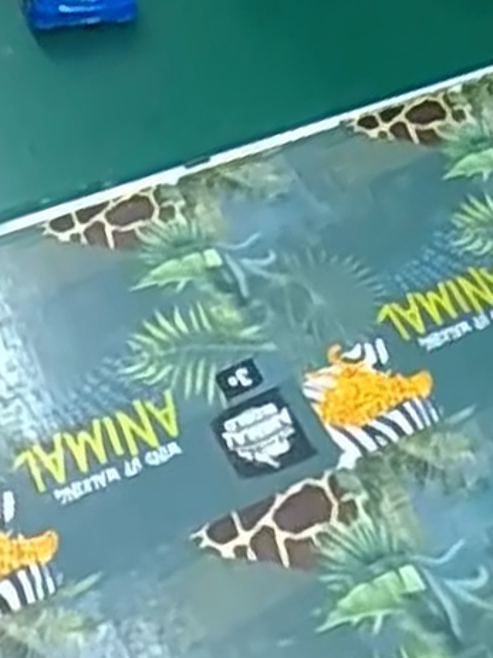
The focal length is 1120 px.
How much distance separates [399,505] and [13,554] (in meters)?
0.129

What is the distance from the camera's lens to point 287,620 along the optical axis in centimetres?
36.6

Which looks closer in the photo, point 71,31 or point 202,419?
point 202,419

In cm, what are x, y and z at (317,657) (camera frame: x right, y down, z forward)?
(2.1, 9.8, 36.1)

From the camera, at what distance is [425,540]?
1.265 feet

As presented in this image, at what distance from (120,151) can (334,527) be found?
0.611 ft

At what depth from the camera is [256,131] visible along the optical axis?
48.2 cm

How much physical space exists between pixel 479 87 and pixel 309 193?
0.109 meters

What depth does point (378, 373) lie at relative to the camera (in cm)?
42.1

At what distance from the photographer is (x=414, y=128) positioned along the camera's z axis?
493 millimetres

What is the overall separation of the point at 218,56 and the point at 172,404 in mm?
181

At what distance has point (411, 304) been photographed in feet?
1.440

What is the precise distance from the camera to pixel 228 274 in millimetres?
440

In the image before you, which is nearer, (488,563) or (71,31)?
(488,563)

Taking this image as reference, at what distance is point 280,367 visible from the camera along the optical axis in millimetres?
418

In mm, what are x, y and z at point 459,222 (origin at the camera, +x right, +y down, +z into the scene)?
(88, -44, 464)

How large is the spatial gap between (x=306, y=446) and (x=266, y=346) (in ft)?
0.141

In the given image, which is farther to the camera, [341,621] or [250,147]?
[250,147]

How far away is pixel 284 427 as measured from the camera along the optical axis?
1.325ft

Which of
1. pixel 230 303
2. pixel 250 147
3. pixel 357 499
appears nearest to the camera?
pixel 357 499

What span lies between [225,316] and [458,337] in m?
0.089

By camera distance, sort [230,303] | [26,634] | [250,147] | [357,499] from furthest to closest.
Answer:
[250,147], [230,303], [357,499], [26,634]

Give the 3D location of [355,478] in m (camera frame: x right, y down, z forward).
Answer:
(0.037, 0.050, 0.395)
